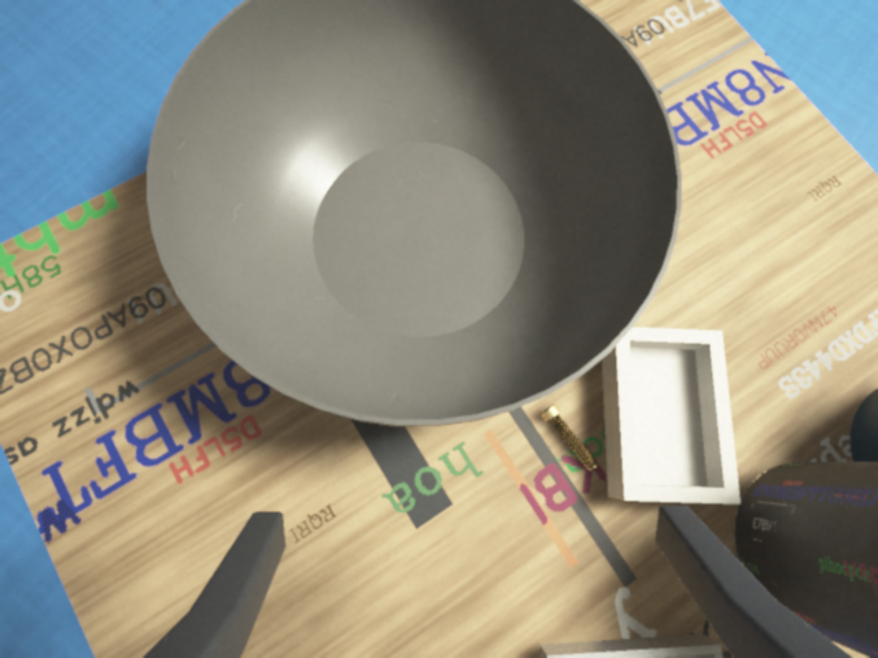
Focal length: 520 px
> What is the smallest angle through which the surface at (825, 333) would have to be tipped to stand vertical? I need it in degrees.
90 degrees
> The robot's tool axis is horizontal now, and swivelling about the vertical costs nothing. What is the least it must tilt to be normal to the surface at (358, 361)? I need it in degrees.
51 degrees
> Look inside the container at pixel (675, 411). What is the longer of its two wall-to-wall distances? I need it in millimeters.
66 millimeters
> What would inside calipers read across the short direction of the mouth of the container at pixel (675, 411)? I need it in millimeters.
39 millimeters
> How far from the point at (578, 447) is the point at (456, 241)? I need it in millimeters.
121 millimeters
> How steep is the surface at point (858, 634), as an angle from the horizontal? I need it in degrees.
90 degrees
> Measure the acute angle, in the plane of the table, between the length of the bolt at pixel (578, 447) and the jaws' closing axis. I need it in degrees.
53 degrees
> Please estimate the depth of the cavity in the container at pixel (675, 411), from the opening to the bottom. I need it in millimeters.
14 millimeters
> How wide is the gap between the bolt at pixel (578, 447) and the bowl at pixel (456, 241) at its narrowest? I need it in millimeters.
29 millimeters
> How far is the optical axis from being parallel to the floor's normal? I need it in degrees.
15 degrees
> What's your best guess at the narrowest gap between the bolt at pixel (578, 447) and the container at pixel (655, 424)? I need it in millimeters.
6 millimeters
